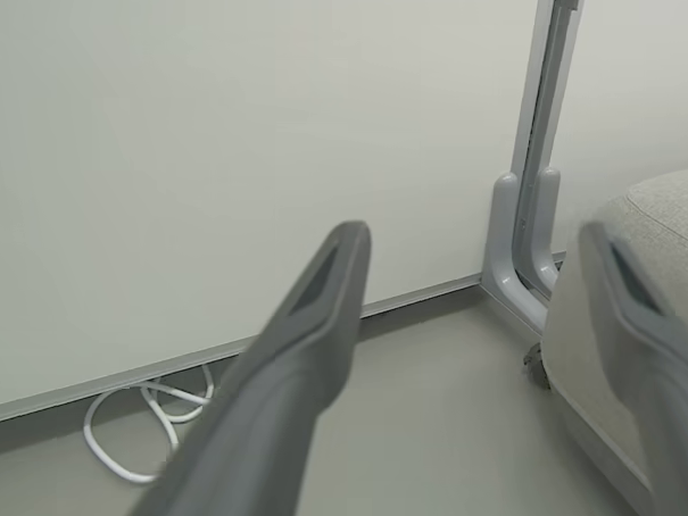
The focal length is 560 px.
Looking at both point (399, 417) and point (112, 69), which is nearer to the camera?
point (112, 69)

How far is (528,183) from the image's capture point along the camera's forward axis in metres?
0.778

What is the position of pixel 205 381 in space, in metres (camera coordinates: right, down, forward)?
(-0.163, 0.150, 0.768)

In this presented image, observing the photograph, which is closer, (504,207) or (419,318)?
(504,207)

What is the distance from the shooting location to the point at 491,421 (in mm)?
693

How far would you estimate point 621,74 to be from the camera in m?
0.722

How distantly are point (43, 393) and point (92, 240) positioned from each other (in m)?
0.180

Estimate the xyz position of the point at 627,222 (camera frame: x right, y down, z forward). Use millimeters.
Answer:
(259, -31, 472)

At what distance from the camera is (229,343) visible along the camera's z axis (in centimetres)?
71.5

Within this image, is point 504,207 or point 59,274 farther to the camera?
point 504,207

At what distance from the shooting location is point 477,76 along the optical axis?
0.645 meters

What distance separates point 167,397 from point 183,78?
1.287 ft

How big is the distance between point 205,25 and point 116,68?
8.2 centimetres

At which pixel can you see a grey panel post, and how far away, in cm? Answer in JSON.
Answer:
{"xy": [538, 147], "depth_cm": 74.5}

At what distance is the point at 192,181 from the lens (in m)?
0.596

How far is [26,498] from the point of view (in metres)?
0.651

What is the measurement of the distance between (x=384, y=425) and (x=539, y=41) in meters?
0.515

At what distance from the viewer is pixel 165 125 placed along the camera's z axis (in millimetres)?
559
